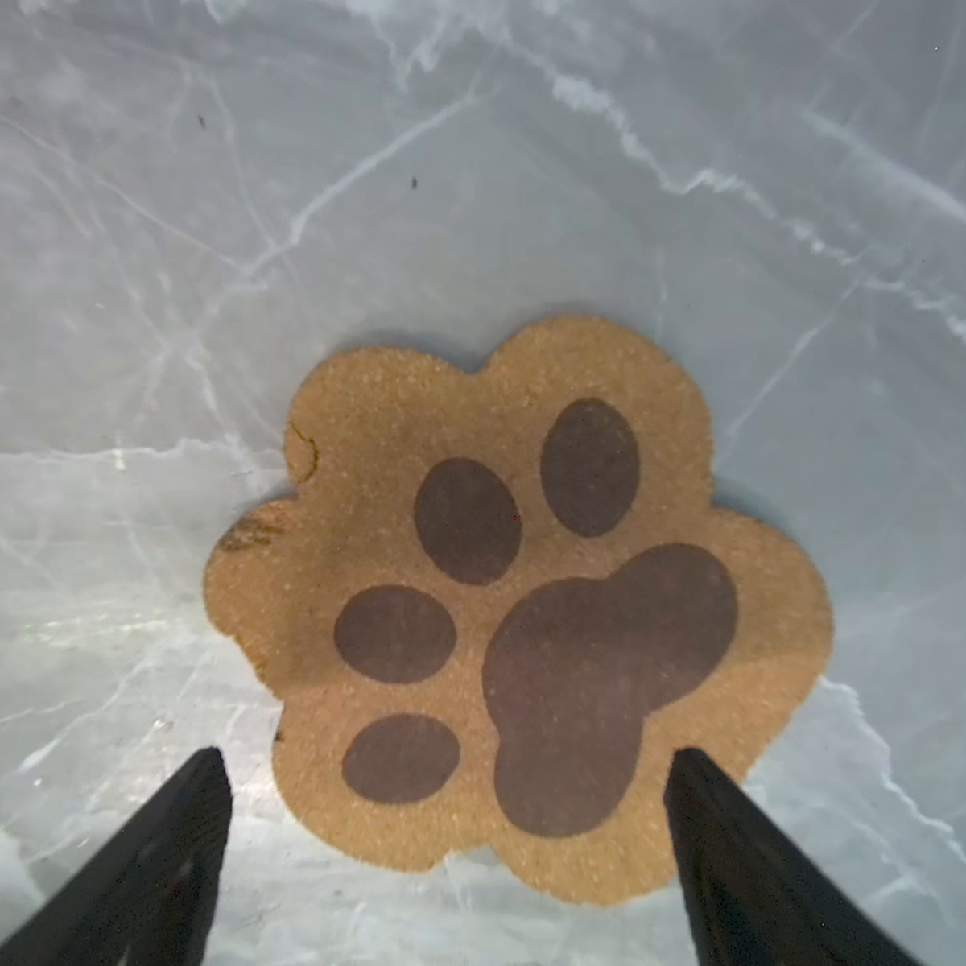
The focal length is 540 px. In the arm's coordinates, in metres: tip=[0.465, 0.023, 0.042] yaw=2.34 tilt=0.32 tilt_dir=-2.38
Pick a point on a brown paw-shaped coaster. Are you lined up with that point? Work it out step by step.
Brown paw-shaped coaster: at (504, 615)
Where the gripper would land: (450, 704)
Offset right in the image ~ 0.011 m
Offset up in the image ~ 0.019 m
Image right, in the arm's axes = (cos(yaw), sin(yaw)) = (cos(2.34), sin(2.34)) = (-0.696, 0.718)
Image up, in the arm's axes = (-sin(yaw), cos(yaw)) = (-0.718, -0.696)
Move = offset right * image right + offset up * image up = 0.011 * (-0.696, 0.718) + 0.019 * (-0.718, -0.696) = (-0.021, -0.005) m
Goal = tip + move = (0.465, 0.023) + (-0.021, -0.005) = (0.444, 0.018) m
Distance to move = sqrt((-0.021)**2 + (-0.005)**2) = 0.022 m
Lined up (within 0.02 m)? 0.022 >= 0.02, so no
